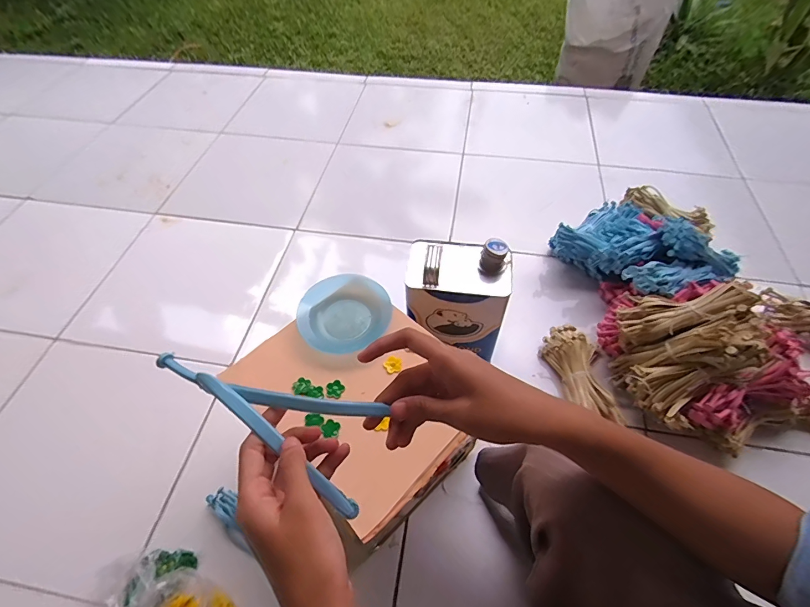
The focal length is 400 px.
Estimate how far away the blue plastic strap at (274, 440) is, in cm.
29.0
